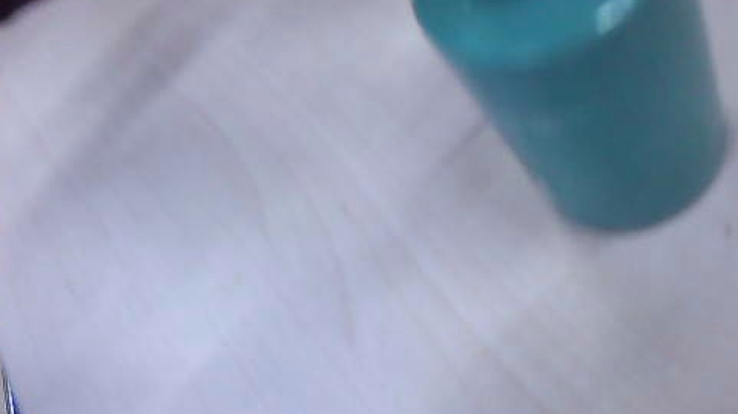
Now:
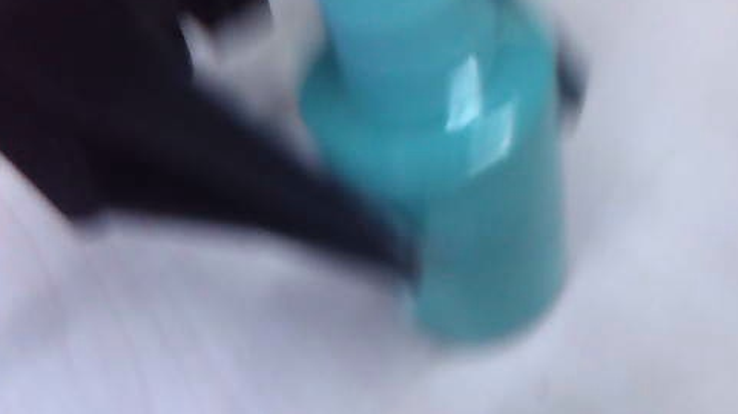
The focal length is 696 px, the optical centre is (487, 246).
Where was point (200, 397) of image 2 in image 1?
[383, 264]
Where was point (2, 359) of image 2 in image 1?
[214, 244]
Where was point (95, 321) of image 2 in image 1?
[287, 204]
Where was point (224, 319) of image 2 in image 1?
[398, 191]
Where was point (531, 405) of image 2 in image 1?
[714, 248]
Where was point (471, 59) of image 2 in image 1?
moved
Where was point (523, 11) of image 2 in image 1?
moved
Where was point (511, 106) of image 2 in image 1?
moved
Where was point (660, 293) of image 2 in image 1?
out of view
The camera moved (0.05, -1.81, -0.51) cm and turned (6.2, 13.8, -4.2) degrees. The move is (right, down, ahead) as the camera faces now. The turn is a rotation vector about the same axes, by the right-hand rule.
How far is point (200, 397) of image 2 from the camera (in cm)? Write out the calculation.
Same point in image 1: (383, 264)
Lens distortion: small
With the camera's turn undone = (383, 264) rotated by (-6.2, -13.8, 4.2) degrees = (196, 329)
Parallax in y = 329 - 397 = -68 px
Pixels from centre = 329 - 246 = 83 px
Depth = (focal length * move down - pixels from centre * move ahead) / parallax = (696 * (-1.81) - 83 * (-0.51)) / (-68) = (-1259.76 - (-42.33)) / (-68) = -1217.43 / (-68) = 17.9 cm
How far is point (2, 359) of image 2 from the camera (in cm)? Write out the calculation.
Same point in image 1: (214, 244)
Lens distortion: small
With the camera's turn undone = (214, 244) rotated by (-6.2, -13.8, 4.2) degrees = (-8, 295)
Parallax in y = 295 - 359 = -64 px
Pixels from centre = 295 - 246 = 49 px
Depth = (focal length * move down - pixels from centre * move ahead) / parallax = (696 * (-1.81) - 49 * (-0.51)) / (-64) = (-1259.76 - (-24.99)) / (-64) = -1234.77 / (-64) = 19.3 cm
